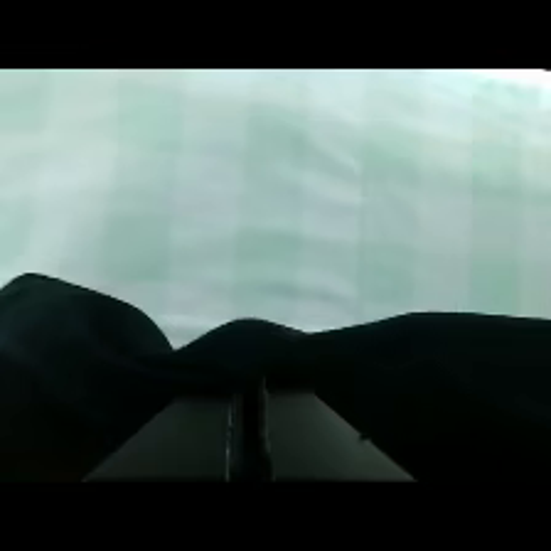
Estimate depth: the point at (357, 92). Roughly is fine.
approx. 15 inches
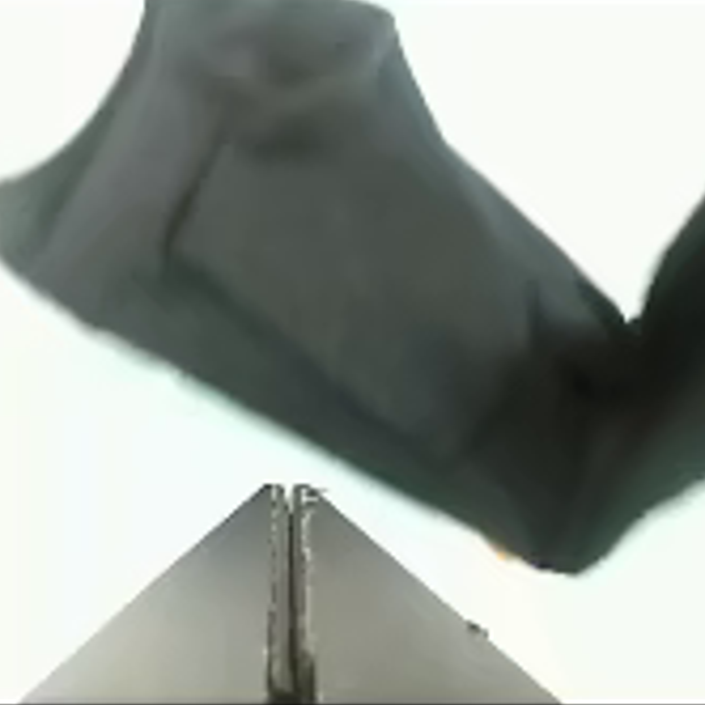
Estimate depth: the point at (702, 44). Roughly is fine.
approx. 25 inches
